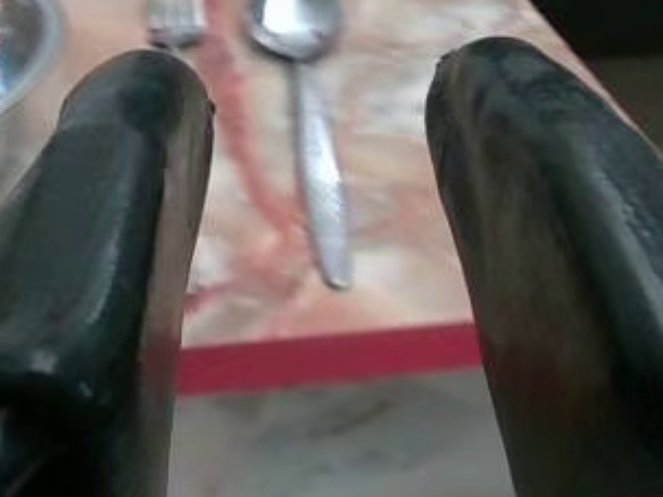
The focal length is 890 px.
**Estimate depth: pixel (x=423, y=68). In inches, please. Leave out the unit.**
13.8

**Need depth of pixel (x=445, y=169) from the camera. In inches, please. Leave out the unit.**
4.0

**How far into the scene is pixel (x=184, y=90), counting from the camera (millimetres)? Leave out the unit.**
88

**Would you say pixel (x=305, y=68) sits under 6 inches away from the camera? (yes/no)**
no

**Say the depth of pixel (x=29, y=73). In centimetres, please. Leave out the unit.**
24.0

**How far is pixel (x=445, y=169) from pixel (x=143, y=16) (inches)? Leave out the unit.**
12.1

